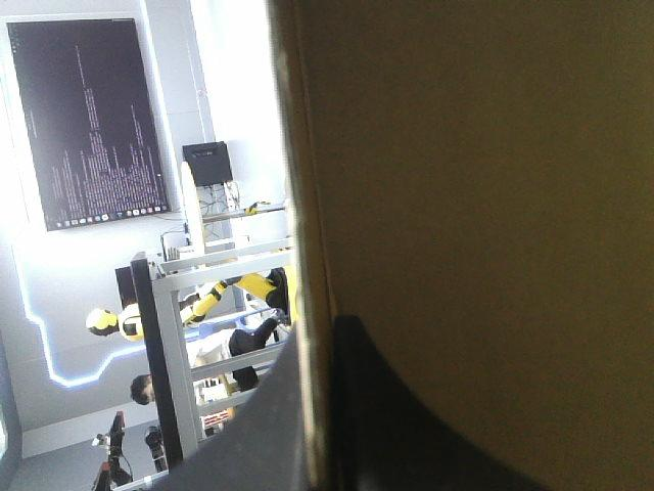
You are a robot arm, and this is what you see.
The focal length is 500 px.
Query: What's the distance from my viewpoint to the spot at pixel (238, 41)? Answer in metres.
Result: 3.953 metres.
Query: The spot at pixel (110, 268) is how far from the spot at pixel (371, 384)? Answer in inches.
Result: 207.1 inches.
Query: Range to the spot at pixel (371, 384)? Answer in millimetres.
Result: 85 millimetres.
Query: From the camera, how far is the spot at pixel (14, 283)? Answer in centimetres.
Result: 468.2 centimetres.
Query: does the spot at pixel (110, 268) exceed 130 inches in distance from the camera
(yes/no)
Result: Yes.
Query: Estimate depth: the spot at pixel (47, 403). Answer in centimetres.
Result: 485.2 centimetres.
